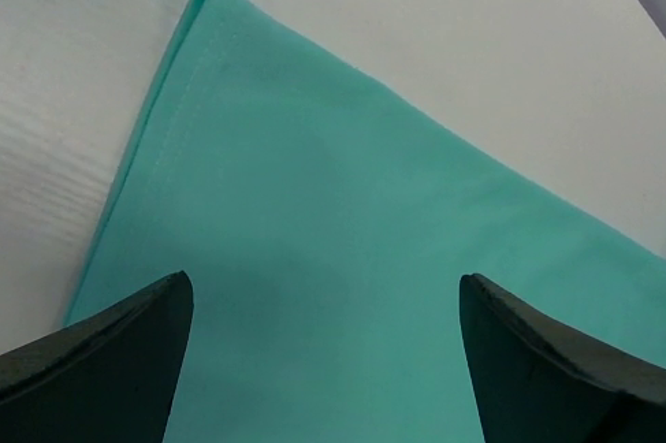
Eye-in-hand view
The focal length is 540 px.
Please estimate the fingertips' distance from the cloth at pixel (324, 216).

About 79 millimetres.

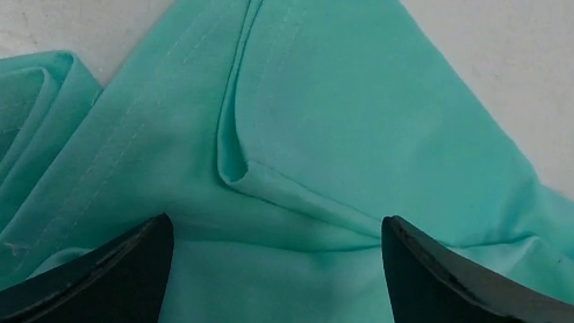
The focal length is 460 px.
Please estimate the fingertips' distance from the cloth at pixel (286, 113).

About 47 millimetres.

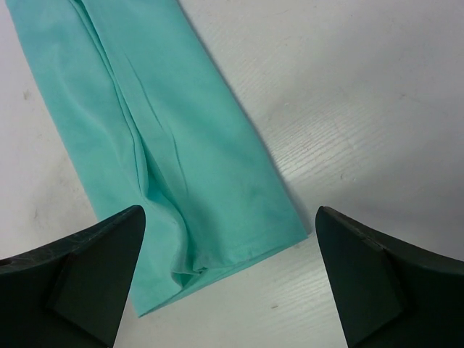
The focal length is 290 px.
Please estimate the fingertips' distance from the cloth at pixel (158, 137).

About 157 millimetres.

